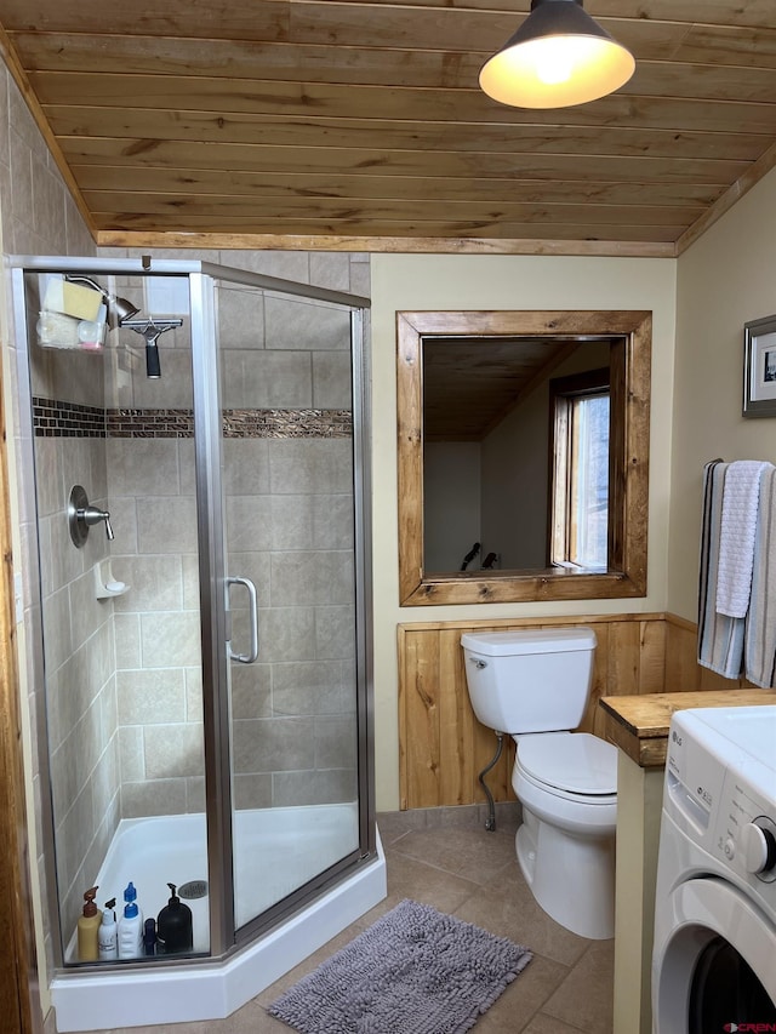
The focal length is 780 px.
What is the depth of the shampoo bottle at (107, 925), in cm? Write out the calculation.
Opposite edges: (108, 901), (107, 961)
Actual size ≈ 16.2 cm
Apparent size = sqrt((108 - 107)^2 + (961 - 901)^2) = 60 px
Depth = focal length * actual size / apparent size = 780 * 16.2 / 60 = 210.6 cm
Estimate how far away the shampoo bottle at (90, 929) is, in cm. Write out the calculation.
Opposite edges: (91, 887), (86, 962)
Actual size ≈ 20.3 cm
Apparent size = sqrt((91 - 86)^2 + (962 - 887)^2) = 75 px
Depth = focal length * actual size / apparent size = 780 * 20.3 / 75 = 211.1 cm
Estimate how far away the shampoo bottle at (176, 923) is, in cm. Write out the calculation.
Opposite edges: (171, 883), (170, 954)
Actual size ≈ 19.5 cm
Apparent size = sqrt((171 - 170)^2 + (954 - 883)^2) = 71 px
Depth = focal length * actual size / apparent size = 780 * 19.5 / 71 = 214.2 cm
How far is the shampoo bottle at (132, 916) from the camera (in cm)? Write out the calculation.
Opposite edges: (130, 882), (130, 959)
Actual size ≈ 20.8 cm
Apparent size = 959 - 882 = 77 px
Depth = focal length * actual size / apparent size = 780 * 20.8 / 77 = 210.7 cm
